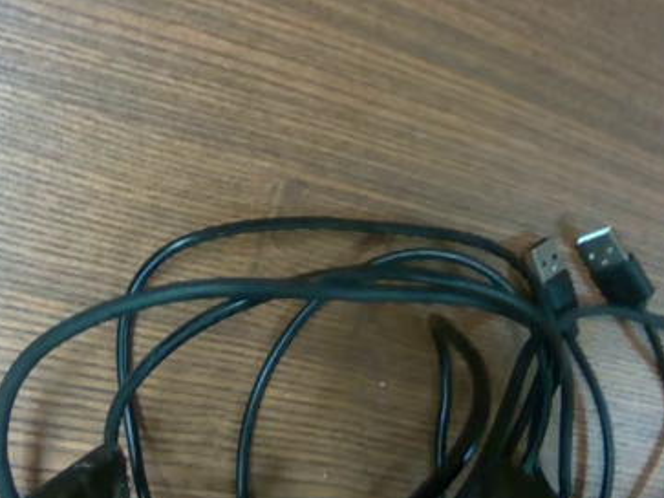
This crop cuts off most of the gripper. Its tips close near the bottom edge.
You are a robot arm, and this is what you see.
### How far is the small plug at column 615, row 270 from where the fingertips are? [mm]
156 mm

